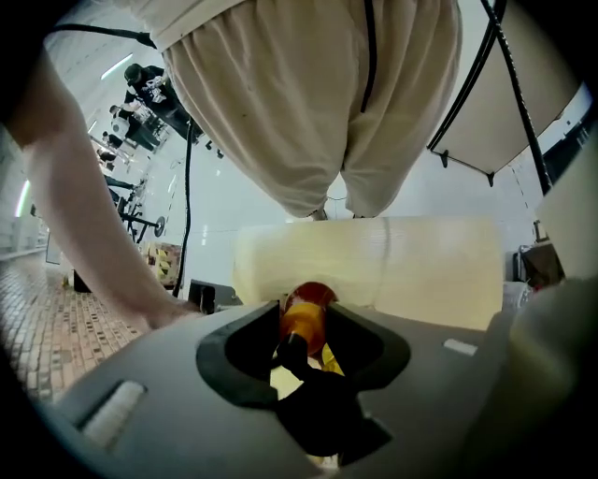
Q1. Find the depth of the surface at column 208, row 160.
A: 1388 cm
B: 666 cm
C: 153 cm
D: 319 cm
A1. C: 153 cm

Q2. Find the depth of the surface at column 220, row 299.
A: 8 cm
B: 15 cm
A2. B: 15 cm

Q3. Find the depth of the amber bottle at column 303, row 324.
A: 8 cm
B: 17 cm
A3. A: 8 cm

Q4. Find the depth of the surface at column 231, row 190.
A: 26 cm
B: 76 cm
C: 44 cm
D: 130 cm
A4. D: 130 cm

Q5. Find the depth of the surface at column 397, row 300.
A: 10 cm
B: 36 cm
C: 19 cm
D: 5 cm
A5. C: 19 cm

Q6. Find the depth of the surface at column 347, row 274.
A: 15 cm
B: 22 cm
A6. B: 22 cm

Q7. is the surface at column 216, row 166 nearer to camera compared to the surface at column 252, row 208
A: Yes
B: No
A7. B: No

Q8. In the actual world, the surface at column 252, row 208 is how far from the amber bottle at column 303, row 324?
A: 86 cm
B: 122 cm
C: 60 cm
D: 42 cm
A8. B: 122 cm

